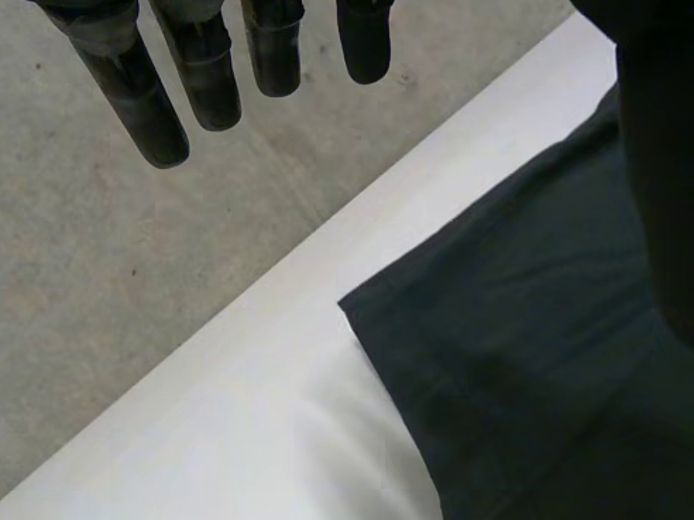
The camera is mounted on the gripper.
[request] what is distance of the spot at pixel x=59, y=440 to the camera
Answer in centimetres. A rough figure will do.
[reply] Roughly 63 centimetres.
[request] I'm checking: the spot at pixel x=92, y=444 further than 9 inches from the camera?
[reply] Yep.
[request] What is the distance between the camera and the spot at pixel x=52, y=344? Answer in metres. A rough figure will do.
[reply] Roughly 0.62 metres.
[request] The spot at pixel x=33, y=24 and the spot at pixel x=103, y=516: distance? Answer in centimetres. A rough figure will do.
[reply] Roughly 48 centimetres.
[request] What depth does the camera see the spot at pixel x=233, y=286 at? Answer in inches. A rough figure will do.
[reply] Roughly 27 inches.
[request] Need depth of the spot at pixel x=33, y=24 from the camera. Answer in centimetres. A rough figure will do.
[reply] Roughly 59 centimetres.
